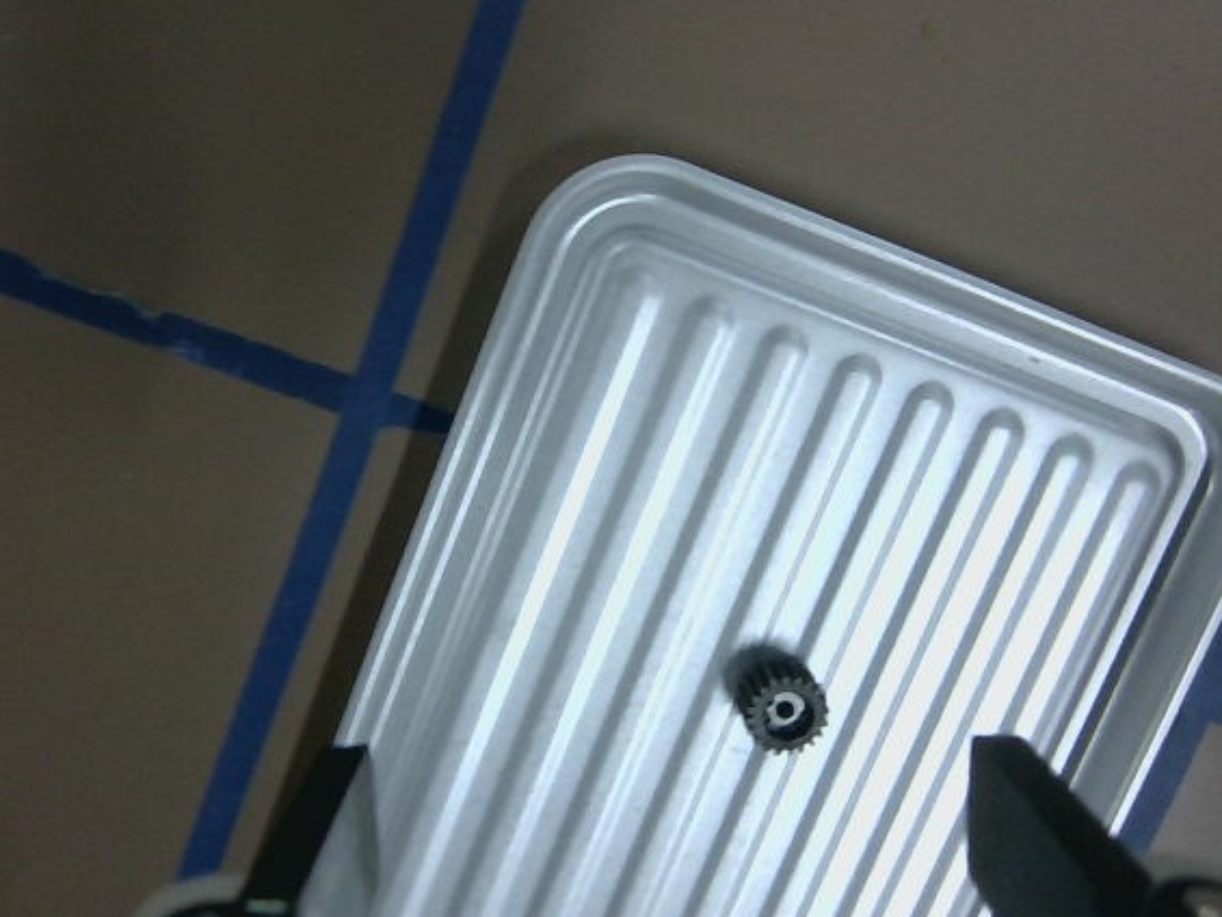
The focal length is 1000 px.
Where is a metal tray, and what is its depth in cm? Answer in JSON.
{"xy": [751, 424], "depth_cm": 25.1}
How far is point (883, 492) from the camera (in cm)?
25.6
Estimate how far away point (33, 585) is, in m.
0.245
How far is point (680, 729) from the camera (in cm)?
26.2
